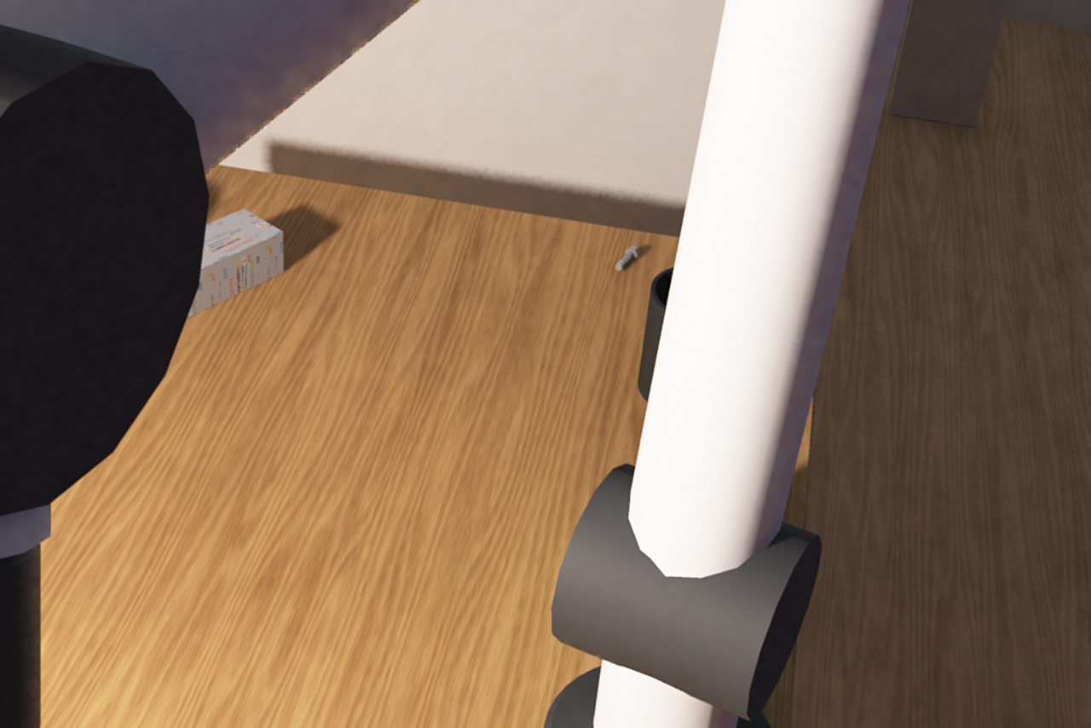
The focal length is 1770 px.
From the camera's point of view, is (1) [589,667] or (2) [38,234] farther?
(1) [589,667]

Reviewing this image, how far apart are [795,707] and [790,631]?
3.371 feet

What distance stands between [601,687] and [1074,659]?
1.205m

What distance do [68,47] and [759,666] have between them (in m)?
0.572

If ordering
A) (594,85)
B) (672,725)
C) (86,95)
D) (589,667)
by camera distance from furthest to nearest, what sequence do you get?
(594,85), (589,667), (672,725), (86,95)

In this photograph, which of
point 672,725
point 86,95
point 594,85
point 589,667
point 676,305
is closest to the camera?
point 86,95

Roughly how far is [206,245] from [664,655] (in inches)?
23.85

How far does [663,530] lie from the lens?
2.799 feet

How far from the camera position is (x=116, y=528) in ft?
3.685

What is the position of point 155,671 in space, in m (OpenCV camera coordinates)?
(-0.226, 0.178, 1.025)

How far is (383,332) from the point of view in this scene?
132.4 centimetres

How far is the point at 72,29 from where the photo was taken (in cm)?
37.7

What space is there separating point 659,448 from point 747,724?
221 mm

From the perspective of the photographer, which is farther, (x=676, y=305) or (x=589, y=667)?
(x=589, y=667)

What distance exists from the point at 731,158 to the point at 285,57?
0.374 meters

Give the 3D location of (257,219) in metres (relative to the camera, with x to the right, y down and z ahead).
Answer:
(-0.222, -0.111, 1.367)

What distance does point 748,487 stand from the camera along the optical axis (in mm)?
833

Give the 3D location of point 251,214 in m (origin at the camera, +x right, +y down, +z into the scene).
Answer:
(-0.228, -0.116, 1.373)

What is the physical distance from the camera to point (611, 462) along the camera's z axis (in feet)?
4.001

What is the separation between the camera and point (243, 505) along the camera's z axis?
3.775 ft

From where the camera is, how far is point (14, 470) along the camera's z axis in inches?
14.52

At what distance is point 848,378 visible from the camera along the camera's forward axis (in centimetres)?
240.9
